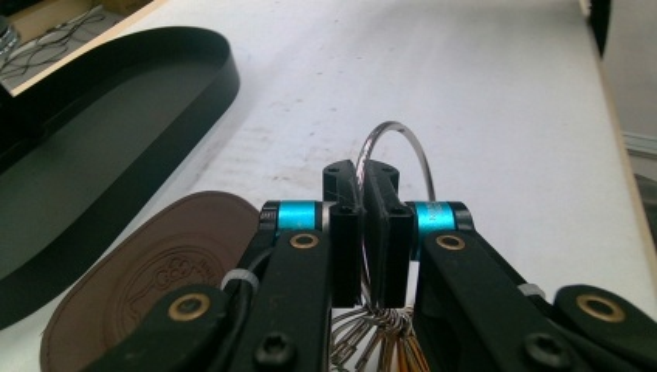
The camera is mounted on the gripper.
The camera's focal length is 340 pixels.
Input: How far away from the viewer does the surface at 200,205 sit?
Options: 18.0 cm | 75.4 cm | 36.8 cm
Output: 18.0 cm
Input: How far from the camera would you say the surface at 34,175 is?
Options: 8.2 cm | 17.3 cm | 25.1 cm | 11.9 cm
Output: 25.1 cm
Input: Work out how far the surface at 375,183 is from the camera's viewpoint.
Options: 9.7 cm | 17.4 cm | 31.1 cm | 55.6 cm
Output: 9.7 cm
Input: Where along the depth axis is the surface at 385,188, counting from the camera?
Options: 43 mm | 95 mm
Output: 95 mm
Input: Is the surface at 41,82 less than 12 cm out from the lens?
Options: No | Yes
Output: No
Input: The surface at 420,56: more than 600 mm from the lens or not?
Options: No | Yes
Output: No
